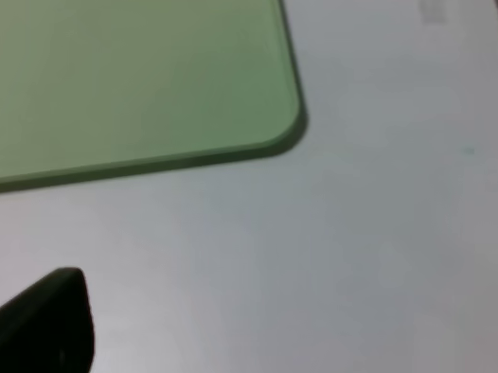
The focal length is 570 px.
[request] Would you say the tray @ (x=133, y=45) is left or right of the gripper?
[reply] left
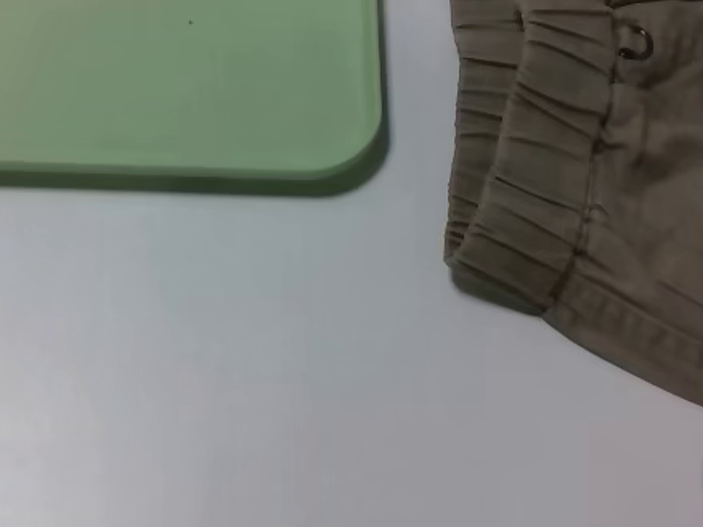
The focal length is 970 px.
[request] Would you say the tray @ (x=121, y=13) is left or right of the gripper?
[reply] left
